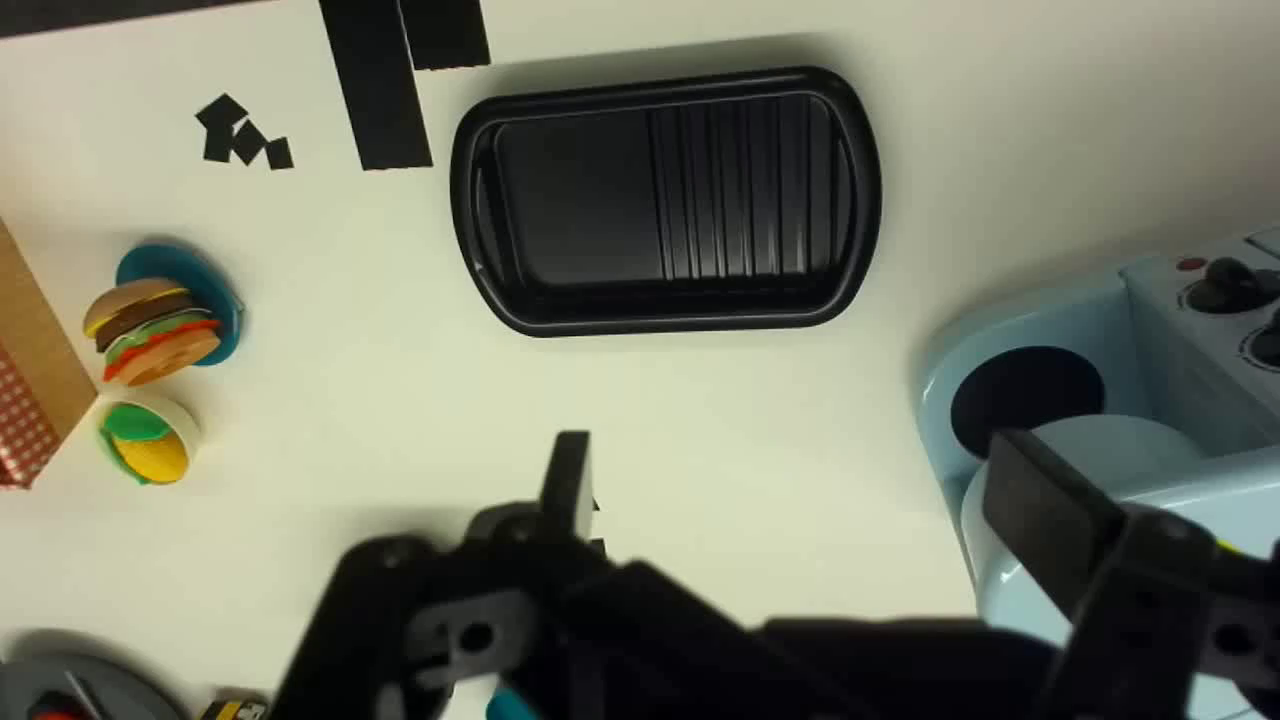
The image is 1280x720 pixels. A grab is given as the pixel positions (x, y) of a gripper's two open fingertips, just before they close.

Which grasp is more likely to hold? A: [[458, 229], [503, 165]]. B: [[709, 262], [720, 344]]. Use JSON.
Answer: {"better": "B", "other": "slips"}

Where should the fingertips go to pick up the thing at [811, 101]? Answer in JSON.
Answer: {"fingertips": [[675, 265], [696, 345]]}

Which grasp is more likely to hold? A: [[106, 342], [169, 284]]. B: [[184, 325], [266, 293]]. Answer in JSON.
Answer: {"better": "A", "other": "finger_hits_object"}

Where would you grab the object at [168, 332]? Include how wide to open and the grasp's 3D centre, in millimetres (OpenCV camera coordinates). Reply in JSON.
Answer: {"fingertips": [[91, 287], [186, 379]], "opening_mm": 88, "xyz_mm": [-365, -19, 533]}

